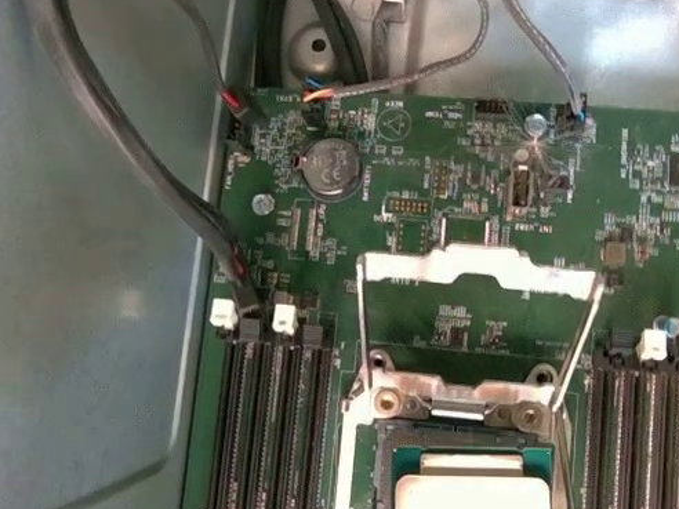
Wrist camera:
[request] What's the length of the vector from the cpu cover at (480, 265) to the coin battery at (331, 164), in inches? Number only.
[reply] 3.1
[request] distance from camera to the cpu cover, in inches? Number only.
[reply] 5.3
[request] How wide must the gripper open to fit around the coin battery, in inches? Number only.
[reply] 0.8
